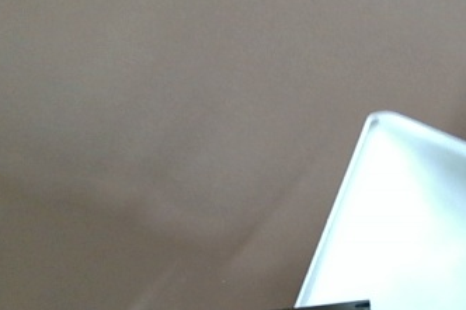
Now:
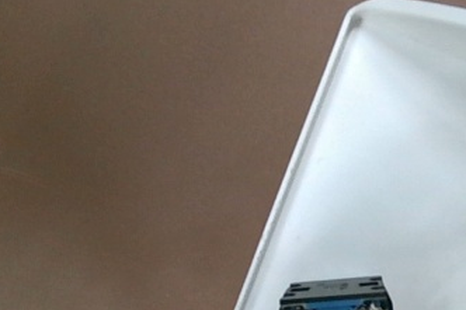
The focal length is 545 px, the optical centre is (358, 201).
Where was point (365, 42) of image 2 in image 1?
[382, 135]
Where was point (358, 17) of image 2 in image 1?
[376, 119]
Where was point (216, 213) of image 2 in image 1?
[263, 217]
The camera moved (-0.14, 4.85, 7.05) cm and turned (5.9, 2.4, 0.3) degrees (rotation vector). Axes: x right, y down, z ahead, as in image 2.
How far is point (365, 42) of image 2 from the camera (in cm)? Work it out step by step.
Match in image 1: (382, 135)
Lens distortion: small
Corrected for the turn = (382, 135) rotated by (-5.9, -2.4, -0.3) degrees = (359, 191)
Shift in y = 191 - 42 = 149 px
Pixels from centre = 191 - 201 = -10 px
Depth = (focal length * move down - pixels from centre * move ahead) / shift = (545 * 4.85 - (-10) * 7.05) / 149 = (2643.25 - (-70.5)) / 149 = 2713.75 / 149 = 18.2 cm
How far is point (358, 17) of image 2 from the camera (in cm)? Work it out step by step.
Match in image 1: (376, 119)
Lens distortion: small
Corrected for the turn = (376, 119) rotated by (-5.9, -2.4, -0.3) degrees = (353, 176)
Shift in y = 176 - 17 = 159 px
Pixels from centre = 176 - 201 = -25 px
Depth = (focal length * move down - pixels from centre * move ahead) / shift = (545 * 4.85 - (-25) * 7.05) / 159 = (2643.25 - (-176.25)) / 159 = 2819.5 / 159 = 17.7 cm
